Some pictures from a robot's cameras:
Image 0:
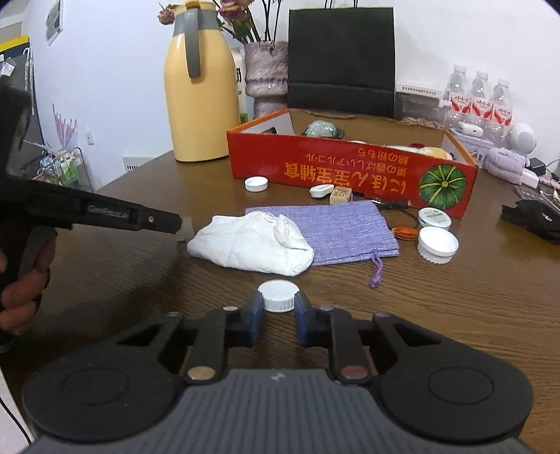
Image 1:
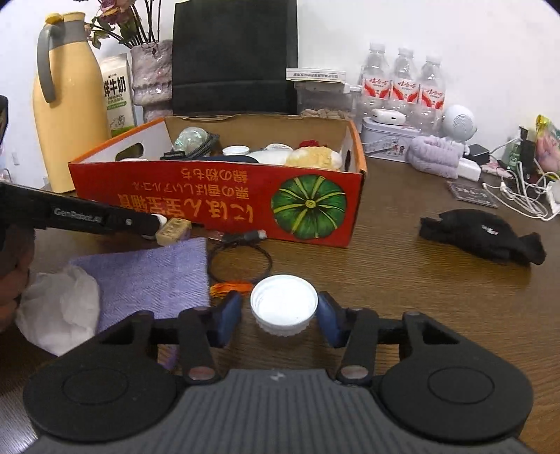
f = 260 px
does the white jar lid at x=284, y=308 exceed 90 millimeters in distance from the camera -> yes
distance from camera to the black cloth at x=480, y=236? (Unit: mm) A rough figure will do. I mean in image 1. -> Around 192 millimeters.
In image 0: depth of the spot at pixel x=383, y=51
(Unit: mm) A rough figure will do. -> Somewhere near 413 millimeters.
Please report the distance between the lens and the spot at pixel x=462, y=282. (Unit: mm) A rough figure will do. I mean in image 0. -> 183 millimeters.
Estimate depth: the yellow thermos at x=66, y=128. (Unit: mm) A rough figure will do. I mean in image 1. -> Somewhere near 271 millimeters.
